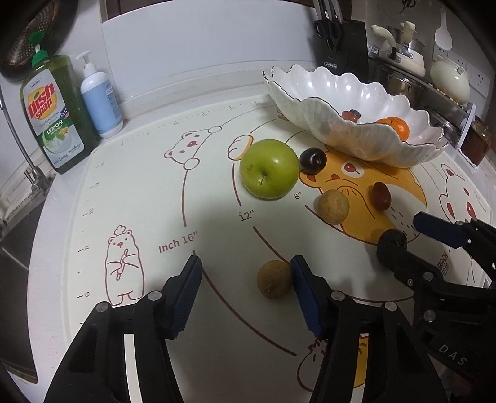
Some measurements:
Q1. Which way along the image's horizontal axis does the orange at column 398, row 127 need to go to meet the small brown longan? Reply with left or right.
A1. Left

Q2. Using the small brown longan as the baseline, is the white bowl at column 322, row 121 closer to the camera or farther from it?
A2. Farther

Q3. Toward which side of the frame must the dark plum be moved to get to the orange at column 398, row 127? Say left or right.
A3. Right

